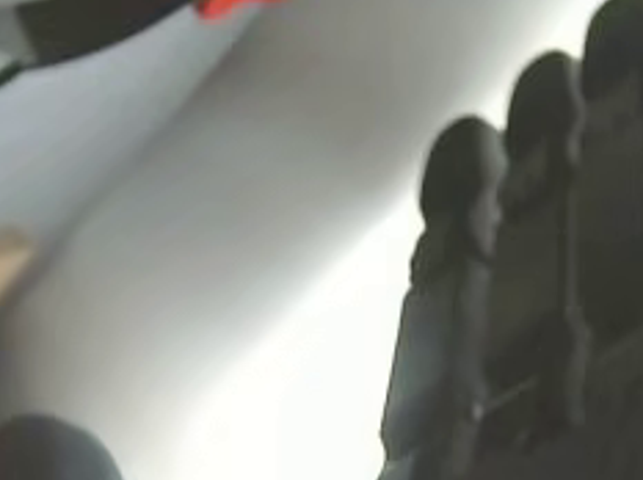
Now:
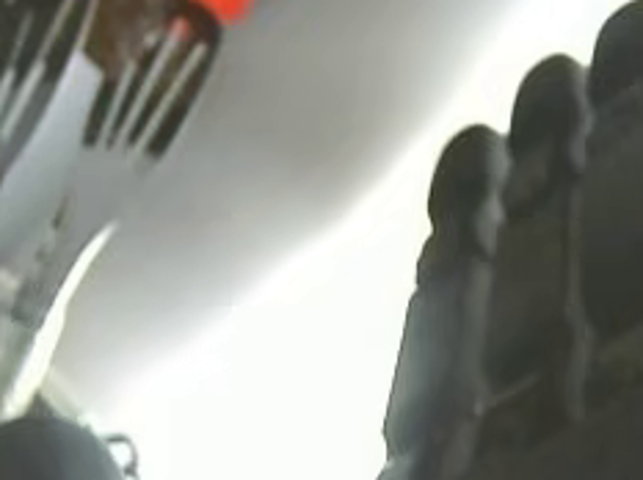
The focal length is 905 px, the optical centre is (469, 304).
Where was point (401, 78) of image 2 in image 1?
[447, 50]
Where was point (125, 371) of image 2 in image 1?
[184, 351]
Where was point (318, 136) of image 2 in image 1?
[365, 113]
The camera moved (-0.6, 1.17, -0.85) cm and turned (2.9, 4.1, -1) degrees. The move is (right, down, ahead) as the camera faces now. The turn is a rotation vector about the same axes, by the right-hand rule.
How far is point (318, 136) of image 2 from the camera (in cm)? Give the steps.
Same point in image 1: (365, 113)
Lens distortion: small
Corrected for the turn = (365, 113) rotated by (-2.9, -4.1, 1) degrees = (303, 156)
Shift in y = 156 − 136 = 20 px
Pixels from centre = 156 − 304 = -148 px
Depth = (focal length × move down − pixels from centre × move ahead) / shift = (905 × 1.17 − (-148) × (-0.85)) / 20 = (1058.85 − 125.8) / 20 = 933.05 / 20 = 46.7 cm
